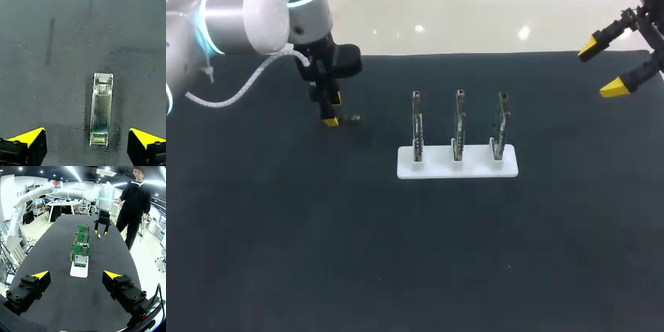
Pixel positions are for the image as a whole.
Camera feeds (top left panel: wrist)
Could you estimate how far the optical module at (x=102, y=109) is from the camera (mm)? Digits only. 115
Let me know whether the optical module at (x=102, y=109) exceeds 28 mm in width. No.
